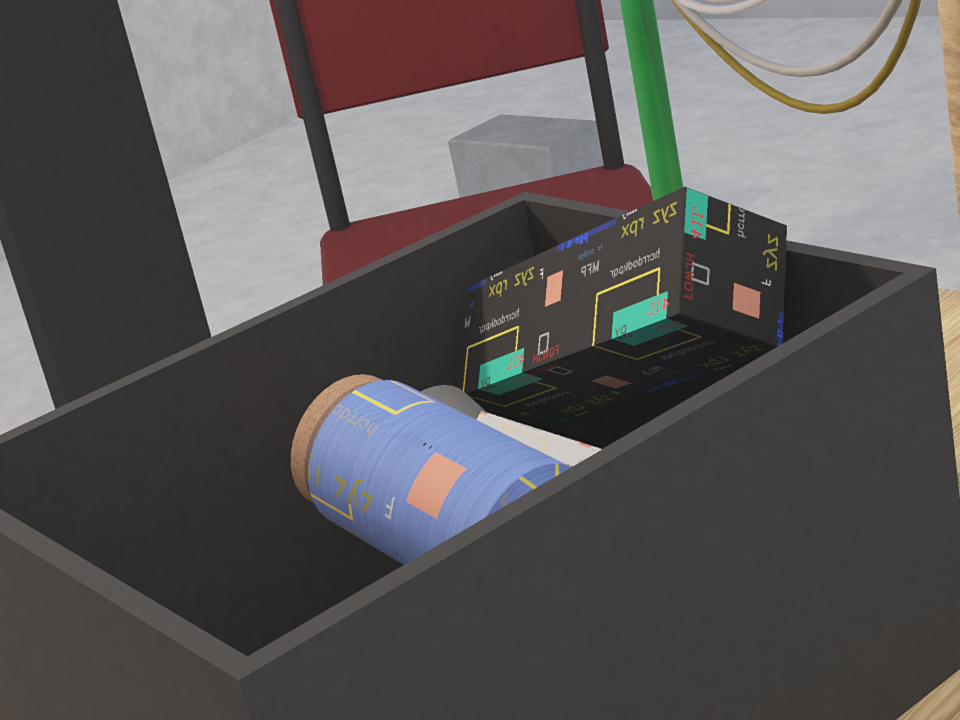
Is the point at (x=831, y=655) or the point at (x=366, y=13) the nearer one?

Of the two, the point at (x=831, y=655) and the point at (x=366, y=13), the one nearest the camera is the point at (x=831, y=655).

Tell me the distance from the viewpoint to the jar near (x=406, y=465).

From the lens, the jar near (x=406, y=465) is about 81.6 centimeters away.

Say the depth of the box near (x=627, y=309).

The box near (x=627, y=309) has a depth from the camera of 88.4 centimeters.

